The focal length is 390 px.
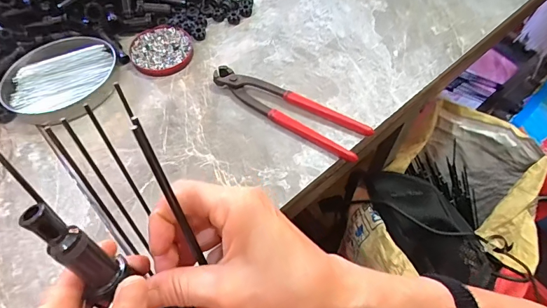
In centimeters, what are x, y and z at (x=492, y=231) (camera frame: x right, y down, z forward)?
(35.5, 12.5, 63.3)

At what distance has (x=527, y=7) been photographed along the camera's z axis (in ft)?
1.931

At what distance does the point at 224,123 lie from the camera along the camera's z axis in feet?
1.507

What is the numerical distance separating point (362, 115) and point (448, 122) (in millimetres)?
351

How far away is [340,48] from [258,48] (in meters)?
0.111

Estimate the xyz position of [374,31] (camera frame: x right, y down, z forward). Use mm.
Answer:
(140, -169, 540)

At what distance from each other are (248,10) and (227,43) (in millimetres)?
64

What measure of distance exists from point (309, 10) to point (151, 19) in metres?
0.222

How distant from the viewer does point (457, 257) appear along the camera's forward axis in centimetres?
53.6

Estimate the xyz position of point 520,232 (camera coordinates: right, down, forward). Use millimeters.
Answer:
(405, 128, 638)

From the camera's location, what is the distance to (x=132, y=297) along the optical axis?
0.212 meters

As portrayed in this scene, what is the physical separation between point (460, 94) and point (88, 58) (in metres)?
1.258

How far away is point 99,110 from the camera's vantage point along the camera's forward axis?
0.466m

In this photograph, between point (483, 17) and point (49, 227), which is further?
point (483, 17)

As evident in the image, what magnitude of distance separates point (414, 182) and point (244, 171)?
1.064ft

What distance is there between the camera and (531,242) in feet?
2.116

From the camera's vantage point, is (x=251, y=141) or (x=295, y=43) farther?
(x=295, y=43)

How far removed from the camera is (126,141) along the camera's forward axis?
0.440 m

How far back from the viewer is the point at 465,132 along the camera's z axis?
0.724 meters

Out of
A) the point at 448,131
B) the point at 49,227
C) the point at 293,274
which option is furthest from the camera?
the point at 448,131

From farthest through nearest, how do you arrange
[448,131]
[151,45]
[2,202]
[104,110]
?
1. [448,131]
2. [151,45]
3. [104,110]
4. [2,202]

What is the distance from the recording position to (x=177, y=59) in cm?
50.6

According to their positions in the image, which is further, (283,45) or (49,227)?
(283,45)
